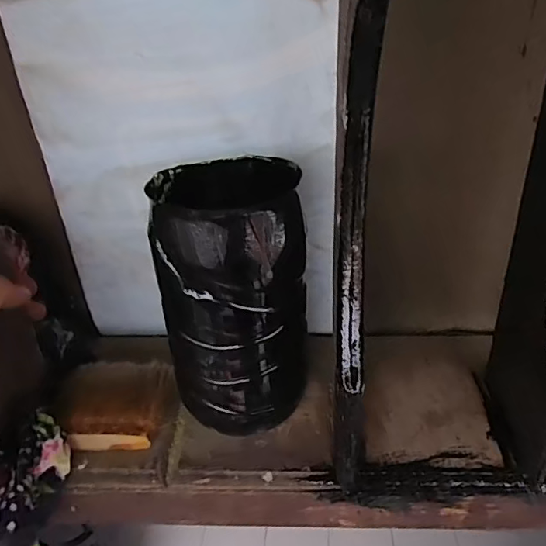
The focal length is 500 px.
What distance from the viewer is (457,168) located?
0.33m

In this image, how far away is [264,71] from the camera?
308 millimetres

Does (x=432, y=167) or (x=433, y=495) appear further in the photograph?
(x=432, y=167)

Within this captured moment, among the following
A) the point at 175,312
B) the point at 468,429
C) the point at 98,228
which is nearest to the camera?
the point at 175,312

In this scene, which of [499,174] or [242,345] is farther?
[499,174]

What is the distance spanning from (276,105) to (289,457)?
8.57 inches

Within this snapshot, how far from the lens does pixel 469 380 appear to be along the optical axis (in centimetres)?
33.9

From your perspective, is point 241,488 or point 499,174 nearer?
point 241,488

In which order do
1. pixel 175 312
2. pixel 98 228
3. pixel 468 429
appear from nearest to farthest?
pixel 175 312
pixel 468 429
pixel 98 228

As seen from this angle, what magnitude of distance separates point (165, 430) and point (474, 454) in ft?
0.62

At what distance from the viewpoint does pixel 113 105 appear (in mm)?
321

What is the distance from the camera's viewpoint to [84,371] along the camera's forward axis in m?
0.34

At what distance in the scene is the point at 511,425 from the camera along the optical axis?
0.30 metres

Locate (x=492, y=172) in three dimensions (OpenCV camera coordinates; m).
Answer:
(0.143, -0.065, 0.322)

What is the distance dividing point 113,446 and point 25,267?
137mm

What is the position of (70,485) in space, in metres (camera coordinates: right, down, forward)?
(-0.119, 0.124, 0.294)

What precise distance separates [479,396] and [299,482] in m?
0.13

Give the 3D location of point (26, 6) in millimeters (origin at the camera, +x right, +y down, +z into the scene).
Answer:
(-143, -155, 294)

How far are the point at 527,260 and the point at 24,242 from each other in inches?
12.87

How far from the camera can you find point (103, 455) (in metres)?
0.31

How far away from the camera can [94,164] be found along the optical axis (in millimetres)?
340

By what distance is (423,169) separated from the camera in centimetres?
33.9

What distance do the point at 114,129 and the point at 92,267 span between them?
0.11m
